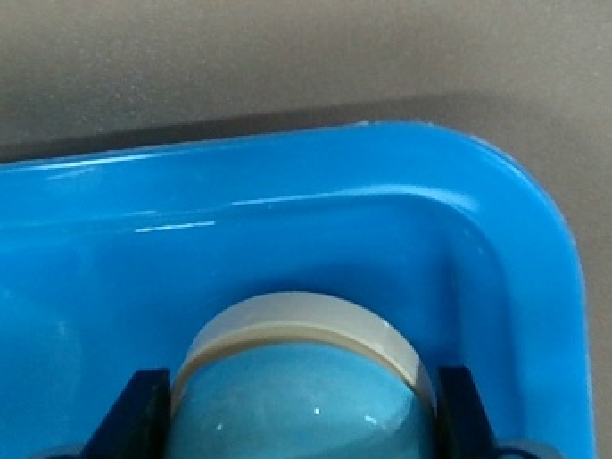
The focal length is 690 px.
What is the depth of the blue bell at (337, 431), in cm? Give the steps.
Real span ≈ 5.3 cm
Edges: (168, 431), (438, 431)
Span in the image = 438 - 168 = 270 px
Distance from the camera = focal length * real span / span in the image = 690 * 5.3 / 270 = 13.5 cm
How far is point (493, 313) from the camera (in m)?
0.155
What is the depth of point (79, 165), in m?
0.139
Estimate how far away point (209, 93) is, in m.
0.169
